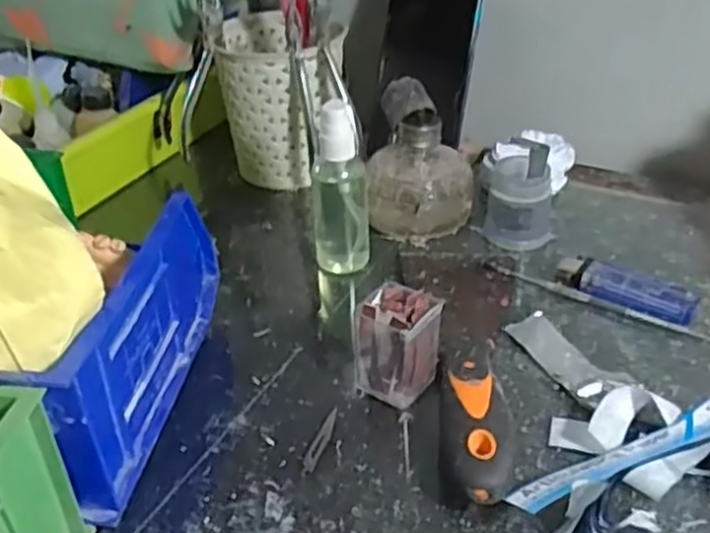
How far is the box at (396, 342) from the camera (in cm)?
38.9
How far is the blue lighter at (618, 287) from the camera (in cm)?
45.6
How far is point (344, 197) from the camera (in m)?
0.455
